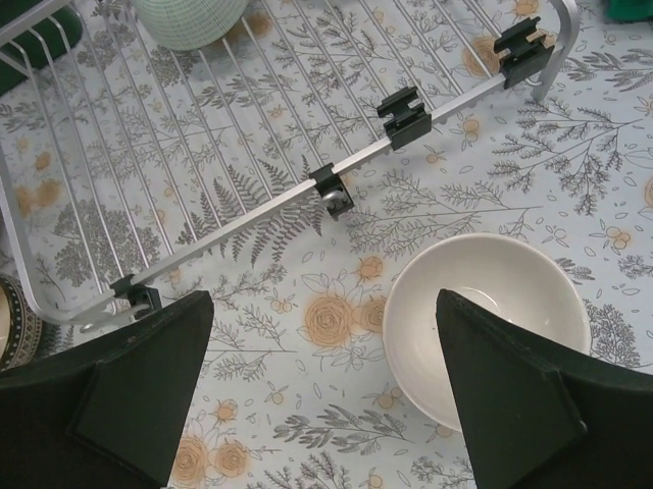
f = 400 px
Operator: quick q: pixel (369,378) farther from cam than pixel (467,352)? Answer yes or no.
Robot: Yes
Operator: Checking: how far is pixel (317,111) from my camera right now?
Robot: 0.369 m
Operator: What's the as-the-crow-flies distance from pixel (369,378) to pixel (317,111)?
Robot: 0.239 m
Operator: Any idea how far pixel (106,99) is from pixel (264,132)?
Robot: 0.192 m
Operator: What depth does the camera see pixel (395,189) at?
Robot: 0.340 m
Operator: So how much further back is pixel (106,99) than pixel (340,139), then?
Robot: 0.070 m
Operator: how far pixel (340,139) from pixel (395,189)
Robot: 0.068 m
